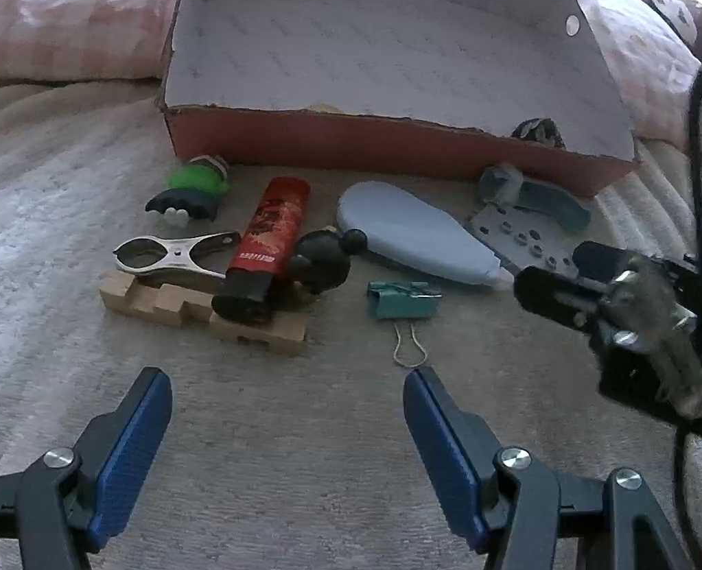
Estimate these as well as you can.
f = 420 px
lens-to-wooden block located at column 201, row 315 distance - 143 mm
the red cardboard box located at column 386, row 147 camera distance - 190 mm
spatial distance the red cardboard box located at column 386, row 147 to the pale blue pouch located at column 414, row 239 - 49 mm
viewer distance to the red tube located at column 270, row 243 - 151 mm
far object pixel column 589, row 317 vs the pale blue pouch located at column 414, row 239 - the pale blue pouch located at column 414, row 239
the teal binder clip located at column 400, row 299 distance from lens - 160 mm
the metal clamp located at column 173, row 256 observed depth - 148 mm
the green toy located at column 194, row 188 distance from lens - 164 mm
